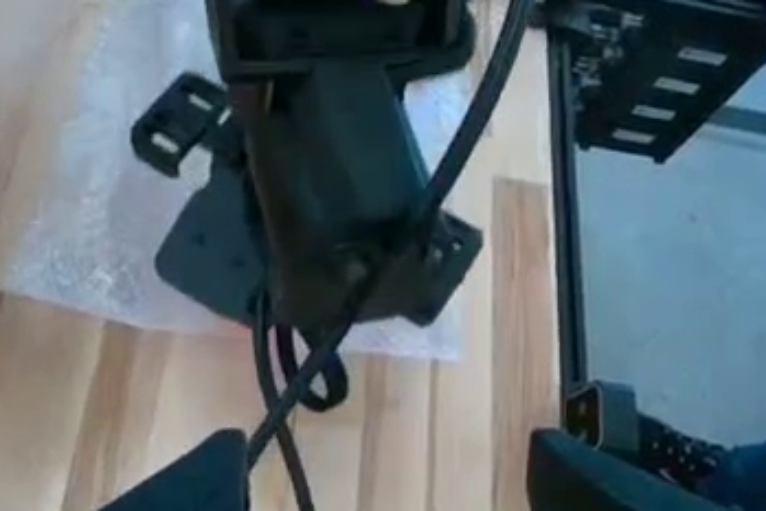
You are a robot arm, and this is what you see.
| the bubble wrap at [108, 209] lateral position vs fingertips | 0.169 m left |
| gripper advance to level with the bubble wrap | 0.409 m |
